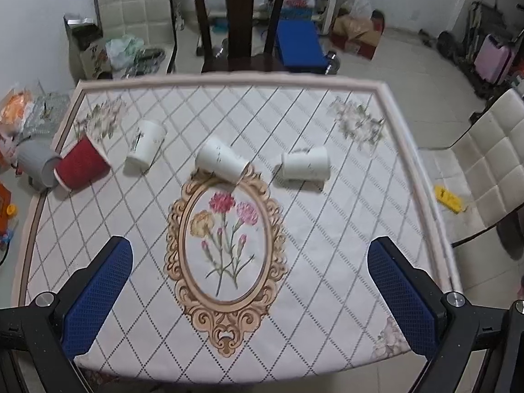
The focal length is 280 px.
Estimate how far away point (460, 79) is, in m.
2.149
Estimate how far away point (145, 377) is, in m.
0.336
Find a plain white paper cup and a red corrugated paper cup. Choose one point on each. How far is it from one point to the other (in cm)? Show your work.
Plain white paper cup: at (215, 157), depth: about 51.9 cm
Red corrugated paper cup: at (86, 161), depth: about 49.7 cm
Offset in the image plane: about 26.5 cm
Depth offset = 51.9 - 49.7 = 2.2 cm
Total distance = sqrt(offset in the image plane^2 + depth offset^2) = sqrt(26.5^2 + 2.2^2) = 26.6 cm
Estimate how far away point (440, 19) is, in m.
2.262
